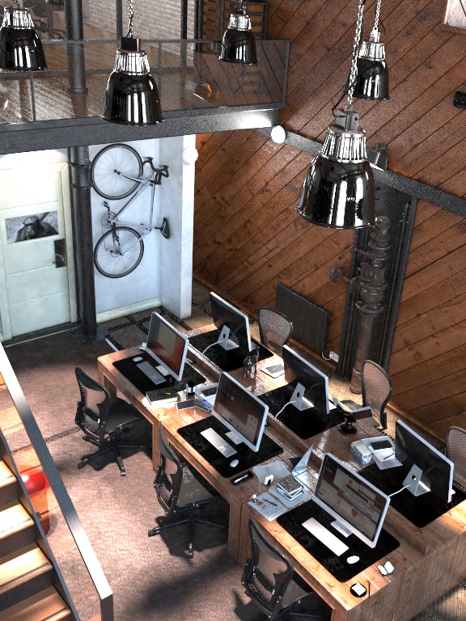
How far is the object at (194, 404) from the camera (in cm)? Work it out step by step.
Endpoints: (176, 404), (211, 406)
Real size ≈ 35.8 cm
Apparent size = √((211 − 176)² + (406 − 404)²) = 35 px
Focal length ≈ 720 px
Depth = focal length × real size ÷ apparent size = 720 × 35.8 ÷ 35 = 736.5 cm
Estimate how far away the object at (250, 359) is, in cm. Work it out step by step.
Endpoints: (255, 345), (251, 378)
Real size ≈ 37.0 cm
Apparent size = √((255 − 251)² + (378 − 345)²) = 33 px
Depth = focal length × real size ÷ apparent size = 720 × 37.0 ÷ 33 = 807.3 cm
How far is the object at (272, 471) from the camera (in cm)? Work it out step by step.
Endpoints: (256, 476), (285, 465)
Real size ≈ 28.6 cm
Apparent size = √((285 − 256)² + (476 − 465)²) = 31 px
Depth = focal length × real size ÷ apparent size = 720 × 28.6 ÷ 31 = 664.3 cm
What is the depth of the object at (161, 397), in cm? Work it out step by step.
Endpoints: (145, 399), (178, 397)
Real size ≈ 34.4 cm
Apparent size = √((178 − 145)² + (399 − 397)²) = 33 px
Depth = focal length × real size ÷ apparent size = 720 × 34.4 ÷ 33 = 750.5 cm
